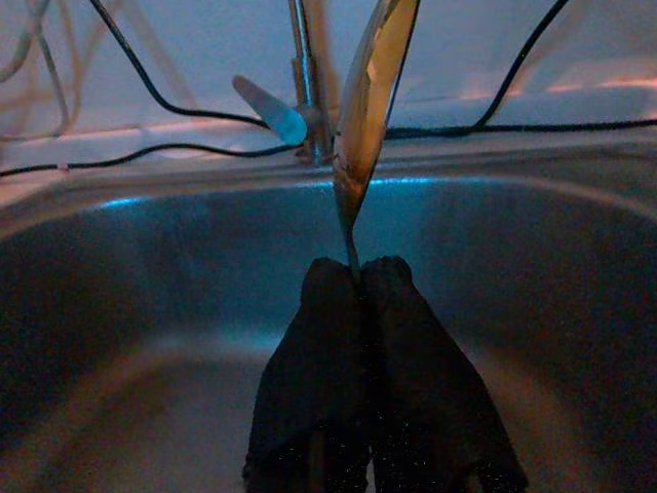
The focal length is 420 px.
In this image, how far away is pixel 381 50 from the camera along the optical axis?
0.08 m

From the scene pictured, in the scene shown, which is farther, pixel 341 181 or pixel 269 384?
pixel 341 181

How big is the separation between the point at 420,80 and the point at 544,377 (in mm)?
261

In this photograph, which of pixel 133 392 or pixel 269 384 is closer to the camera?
pixel 269 384

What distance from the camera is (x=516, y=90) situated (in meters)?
0.35

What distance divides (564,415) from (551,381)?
0.02 meters

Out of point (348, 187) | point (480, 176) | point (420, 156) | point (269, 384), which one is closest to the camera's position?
point (269, 384)

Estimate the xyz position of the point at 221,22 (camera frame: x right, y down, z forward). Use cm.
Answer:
(-9.2, -19.2, 36.0)

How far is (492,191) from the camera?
28.8 centimetres

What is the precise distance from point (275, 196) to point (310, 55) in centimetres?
11.4

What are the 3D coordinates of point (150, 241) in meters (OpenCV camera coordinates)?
(-0.155, -0.001, 0.363)

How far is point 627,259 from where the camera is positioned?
0.23 meters

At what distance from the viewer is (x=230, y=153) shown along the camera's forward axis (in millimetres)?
411

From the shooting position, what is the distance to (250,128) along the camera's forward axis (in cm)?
40.0

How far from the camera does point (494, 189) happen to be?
28.7 cm

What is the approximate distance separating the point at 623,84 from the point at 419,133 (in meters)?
0.17

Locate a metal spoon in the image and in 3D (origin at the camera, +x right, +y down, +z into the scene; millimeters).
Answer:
(371,91), at (9, -31, 85)

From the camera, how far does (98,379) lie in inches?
14.39
